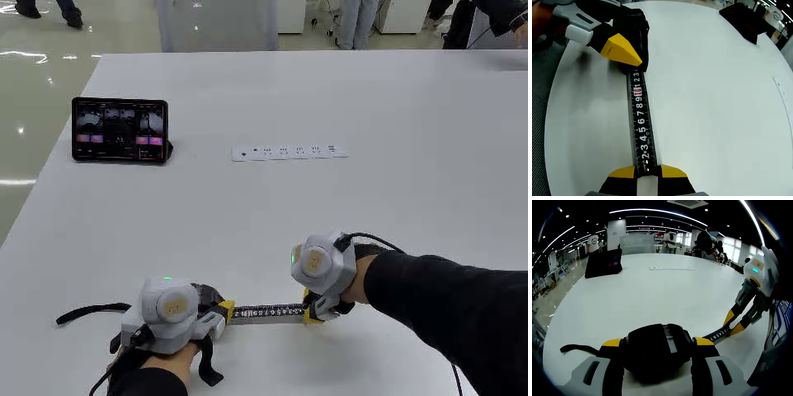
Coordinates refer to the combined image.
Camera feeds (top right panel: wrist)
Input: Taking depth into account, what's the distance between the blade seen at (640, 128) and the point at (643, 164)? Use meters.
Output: 0.039 meters.
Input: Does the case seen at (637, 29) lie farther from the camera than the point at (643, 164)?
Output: Yes.
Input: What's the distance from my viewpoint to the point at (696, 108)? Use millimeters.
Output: 155 millimeters.
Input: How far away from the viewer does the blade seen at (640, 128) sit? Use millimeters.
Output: 118 millimeters.
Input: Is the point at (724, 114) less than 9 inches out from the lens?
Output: Yes.
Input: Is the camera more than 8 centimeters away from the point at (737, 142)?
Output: Yes.
